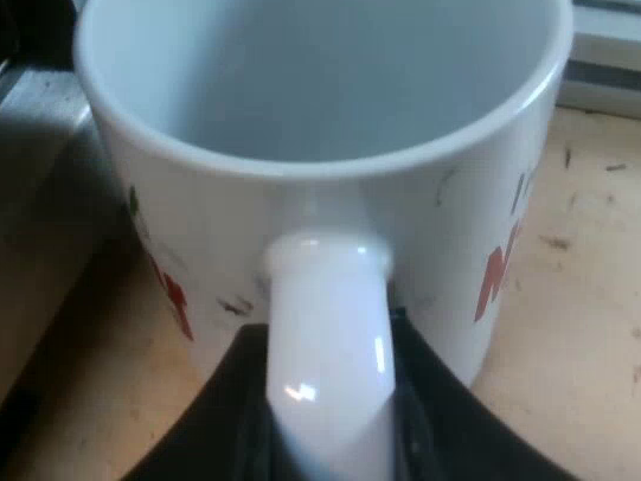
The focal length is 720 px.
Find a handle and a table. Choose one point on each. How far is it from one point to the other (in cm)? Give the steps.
Handle: at (331, 303), depth ≈ 9.7 cm
Table: at (609, 268), depth ≈ 20.4 cm
Difference across the image ≈ 8.1 cm
Depth difference = 20.4 − 9.7 = 10.7 cm
Total distance = √(difference across the image² + depth difference²) = √(8.1² + 10.7²) = 13.4 cm
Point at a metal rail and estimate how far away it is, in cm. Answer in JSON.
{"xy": [621, 43], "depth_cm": 21.5}
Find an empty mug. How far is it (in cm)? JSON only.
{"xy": [325, 90], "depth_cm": 17.5}
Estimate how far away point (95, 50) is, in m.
0.122
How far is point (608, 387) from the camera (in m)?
0.184
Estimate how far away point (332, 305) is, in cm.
9.6
